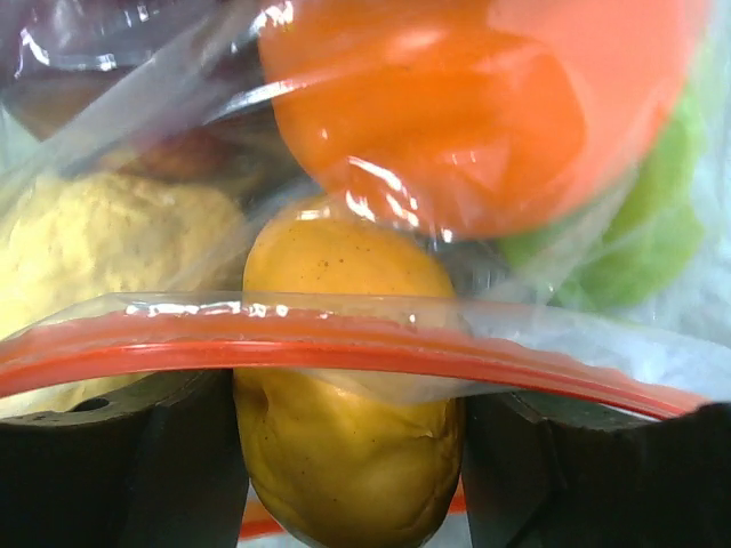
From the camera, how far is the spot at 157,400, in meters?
0.079
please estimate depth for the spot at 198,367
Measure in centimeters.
9.7
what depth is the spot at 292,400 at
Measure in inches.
3.5
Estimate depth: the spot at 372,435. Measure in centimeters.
8.5
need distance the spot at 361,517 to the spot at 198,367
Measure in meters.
0.046
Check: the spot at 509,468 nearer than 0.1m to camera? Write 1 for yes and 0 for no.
1
